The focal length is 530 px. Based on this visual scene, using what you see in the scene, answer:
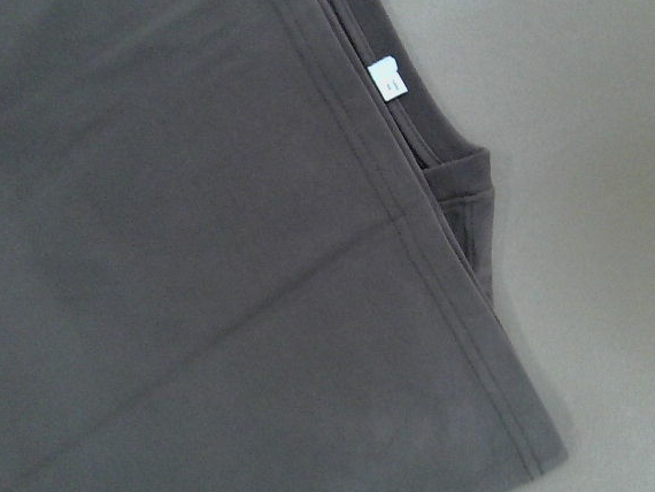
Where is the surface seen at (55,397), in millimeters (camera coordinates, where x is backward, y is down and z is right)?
(-285, 81, -145)

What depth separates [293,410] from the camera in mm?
270

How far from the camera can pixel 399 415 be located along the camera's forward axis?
0.263 meters

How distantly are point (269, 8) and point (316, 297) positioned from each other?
14.5 centimetres

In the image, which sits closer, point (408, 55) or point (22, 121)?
point (408, 55)

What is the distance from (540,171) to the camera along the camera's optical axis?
0.832 feet

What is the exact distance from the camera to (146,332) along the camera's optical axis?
0.277 metres

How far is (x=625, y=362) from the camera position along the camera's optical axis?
0.833 feet

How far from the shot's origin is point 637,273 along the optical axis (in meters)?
0.251

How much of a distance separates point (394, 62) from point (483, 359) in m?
0.150

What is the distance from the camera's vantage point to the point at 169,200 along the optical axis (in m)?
0.272

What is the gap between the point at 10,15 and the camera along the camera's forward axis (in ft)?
0.913

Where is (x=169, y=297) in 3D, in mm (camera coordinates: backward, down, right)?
(-274, 26, -81)

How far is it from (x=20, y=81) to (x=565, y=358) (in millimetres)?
312

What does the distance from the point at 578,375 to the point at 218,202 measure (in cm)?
19.6

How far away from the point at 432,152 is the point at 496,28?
6.6cm

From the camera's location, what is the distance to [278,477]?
0.272 meters

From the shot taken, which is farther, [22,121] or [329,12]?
[22,121]

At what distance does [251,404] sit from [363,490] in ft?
0.232

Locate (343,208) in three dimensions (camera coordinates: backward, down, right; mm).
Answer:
(-262, -18, 8)
